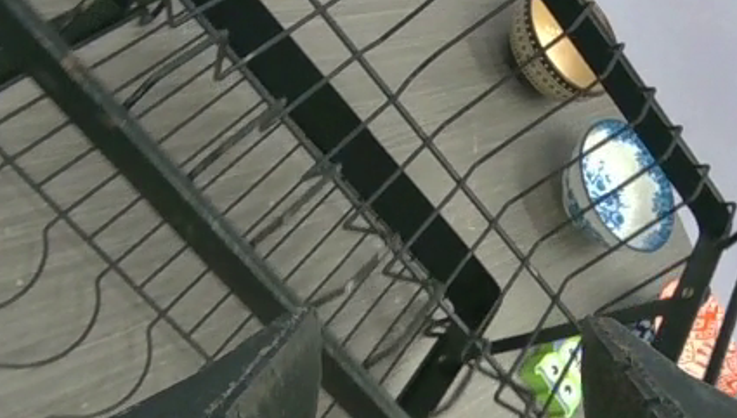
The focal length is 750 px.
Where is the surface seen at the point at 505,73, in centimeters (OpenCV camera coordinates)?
(12.3, -12.0, 65.8)

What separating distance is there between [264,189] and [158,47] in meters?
0.108

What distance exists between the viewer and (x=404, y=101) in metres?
0.582

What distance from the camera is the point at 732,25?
2.240 feet

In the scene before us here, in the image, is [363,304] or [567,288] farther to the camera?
[567,288]

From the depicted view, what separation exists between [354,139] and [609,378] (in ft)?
1.214

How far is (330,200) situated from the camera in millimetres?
515

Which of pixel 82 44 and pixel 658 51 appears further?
pixel 658 51

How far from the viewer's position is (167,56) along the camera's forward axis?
0.486m

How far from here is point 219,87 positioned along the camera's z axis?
0.498 metres

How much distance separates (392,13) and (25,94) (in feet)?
0.937

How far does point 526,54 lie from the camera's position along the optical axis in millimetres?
616

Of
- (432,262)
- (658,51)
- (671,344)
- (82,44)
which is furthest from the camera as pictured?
(658,51)

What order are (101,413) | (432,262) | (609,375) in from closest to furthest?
1. (609,375)
2. (101,413)
3. (432,262)

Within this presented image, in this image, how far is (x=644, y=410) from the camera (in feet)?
0.292

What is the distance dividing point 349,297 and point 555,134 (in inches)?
11.11

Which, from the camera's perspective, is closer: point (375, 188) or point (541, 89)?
point (375, 188)

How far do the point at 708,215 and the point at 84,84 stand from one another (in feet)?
0.899

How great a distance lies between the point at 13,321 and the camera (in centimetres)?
39.2

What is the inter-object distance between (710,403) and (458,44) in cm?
57.6

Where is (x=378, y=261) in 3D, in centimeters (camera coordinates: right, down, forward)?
(0.9, 3.6, 51.7)

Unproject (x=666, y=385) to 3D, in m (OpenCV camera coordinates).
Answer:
(0.039, 0.023, 0.094)

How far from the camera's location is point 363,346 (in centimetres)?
49.2
